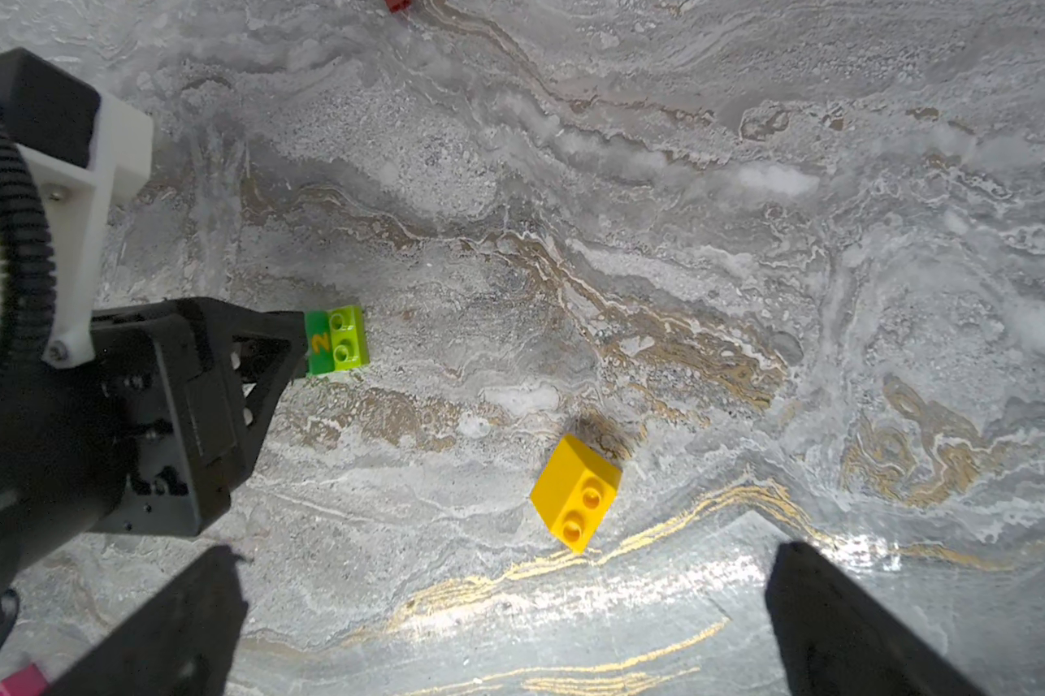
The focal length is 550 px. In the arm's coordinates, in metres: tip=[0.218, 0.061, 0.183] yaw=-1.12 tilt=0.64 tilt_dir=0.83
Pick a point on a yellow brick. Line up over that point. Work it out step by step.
Yellow brick: pixel (574, 490)
Going straight down, the gripper lands at: (613, 426)
Error right in the image ≈ -0.014 m
Error up in the image ≈ -0.022 m
Image right, in the arm's axes = (cos(yaw), sin(yaw)) = (cos(-1.12), sin(-1.12)) = (0.436, -0.900)
Image up, in the arm's axes = (-sin(yaw), cos(yaw)) = (0.900, 0.436)
Move = error right × image right + error up × image up = -0.014 × (0.436, -0.900) + (-0.022) × (0.900, 0.436) = (-0.026, 0.003) m
Target = tip + move = (0.218, 0.061) + (-0.026, 0.003) = (0.192, 0.064) m
Length of the move = √((-0.026)² + 0.003²) = 0.026 m
Lined up already (within 0.02 m)? 0.026 ≥ 0.02, so no
